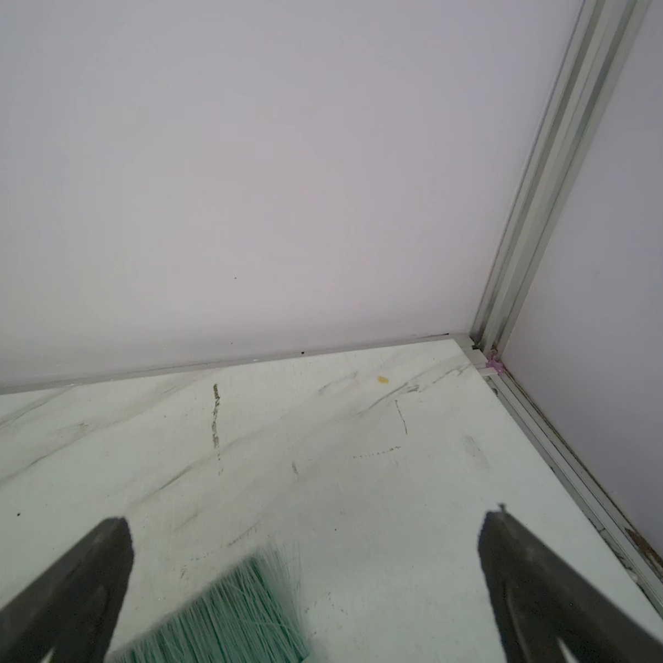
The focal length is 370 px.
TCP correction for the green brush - Left 3.8 centimetres, down 16.9 centimetres.
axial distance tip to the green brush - 6.3 centimetres.
